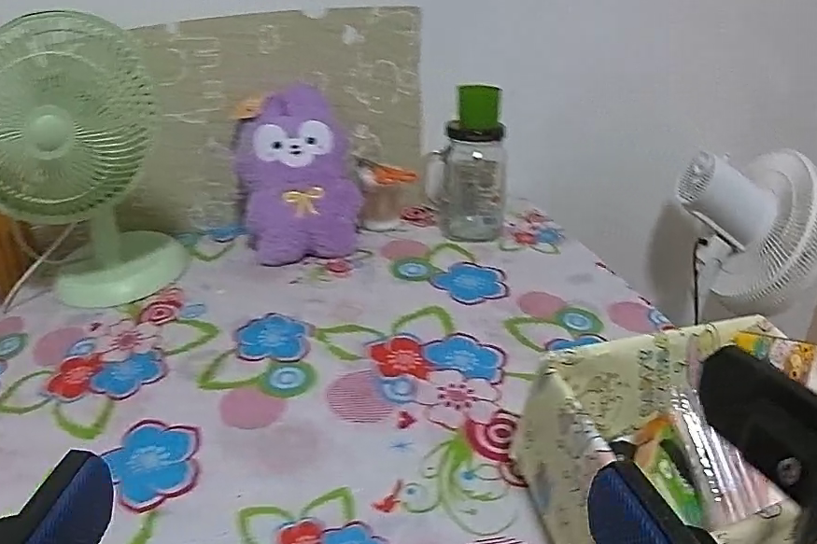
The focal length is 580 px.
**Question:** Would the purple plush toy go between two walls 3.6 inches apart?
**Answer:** No

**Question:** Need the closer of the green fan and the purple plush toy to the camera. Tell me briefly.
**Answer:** the green fan

